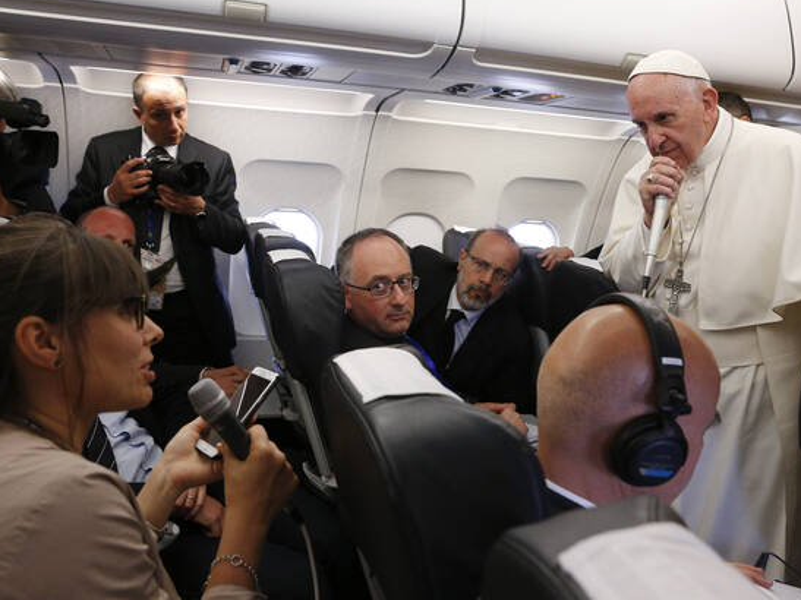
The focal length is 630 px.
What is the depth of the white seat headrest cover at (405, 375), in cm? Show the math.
Edge pixels: (333, 359), (463, 400)
True size ≈ 19.5 cm
Size in pixels = √((463 - 333)² + (400 - 359)²) = 136 px
Distance from the camera = focal length × true size / size in pixels = 630 × 19.5 / 136 = 90.3 cm
